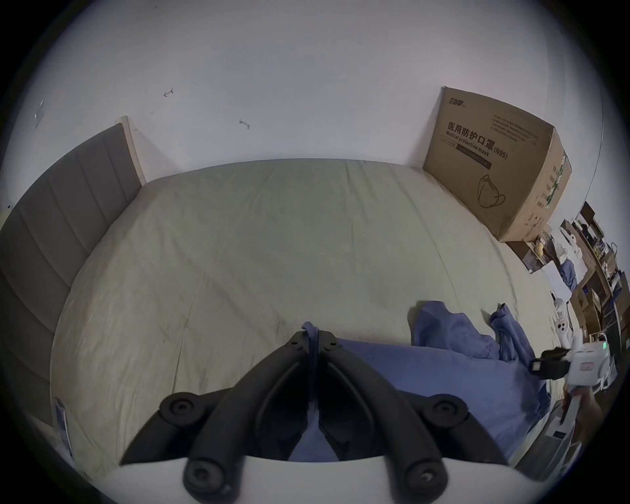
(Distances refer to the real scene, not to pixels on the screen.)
The Euclidean distance from the point at [213, 365] to the point at [441, 223] measures 25.2 inches.
From the viewpoint of this photo, the point at [416, 336] is 9.8 inches away.
Relative to the camera, the point at [227, 243] is deeper than the point at [330, 373] by 11.5 inches.
The point at [227, 243] and the point at [223, 183] sit about 12.6 inches from each other.
From where the picture was taken, the point at [213, 365] is about 8.1 inches away.
Of the point at [182, 242] and the point at [441, 223], the one nearer the lens is the point at [182, 242].
